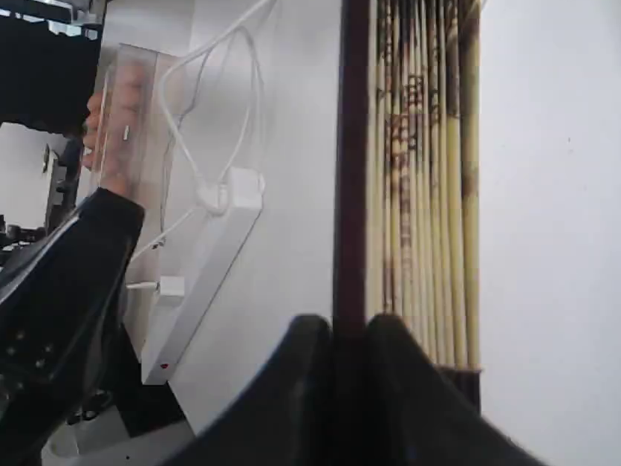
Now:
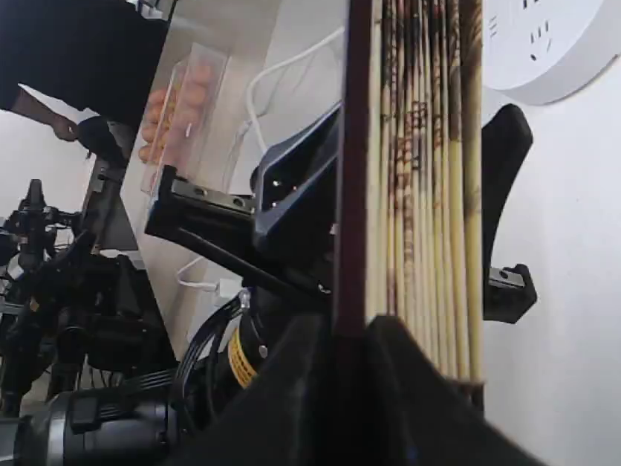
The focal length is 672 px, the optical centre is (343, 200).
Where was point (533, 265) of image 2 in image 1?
hidden
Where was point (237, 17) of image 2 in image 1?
[161, 13]
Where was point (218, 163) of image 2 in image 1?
[157, 161]
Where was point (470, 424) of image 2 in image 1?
on the gripper
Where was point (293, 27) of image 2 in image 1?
[210, 18]
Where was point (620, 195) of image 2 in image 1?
[487, 151]
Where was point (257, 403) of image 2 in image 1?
on the gripper
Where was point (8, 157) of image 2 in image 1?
out of view
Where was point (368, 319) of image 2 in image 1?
on the gripper
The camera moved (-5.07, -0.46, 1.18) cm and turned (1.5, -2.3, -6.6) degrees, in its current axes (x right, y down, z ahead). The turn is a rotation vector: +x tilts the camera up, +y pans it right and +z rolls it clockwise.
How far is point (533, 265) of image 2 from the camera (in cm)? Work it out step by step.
In image 1: hidden, so can't triangulate
Estimated depth: about 41.3 cm
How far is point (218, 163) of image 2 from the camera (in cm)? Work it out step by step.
In image 1: (157, 161)
Lens distortion: small
Corrected for the turn = (157, 161) rotated by (-1.5, 2.3, 6.6) degrees = (191, 160)
Disparity in x = 191 - 218 = -27 px
Pixels from centre = 191 - 343 = -152 px
Depth = (focal length * move right - pixels from centre * move ahead) / disparity = (672 * (-5.07) - (-152) * 1.18) / (-27) = (-3407.04 - (-179.36)) / (-27) = -3227.68 / (-27) = 119.5 cm
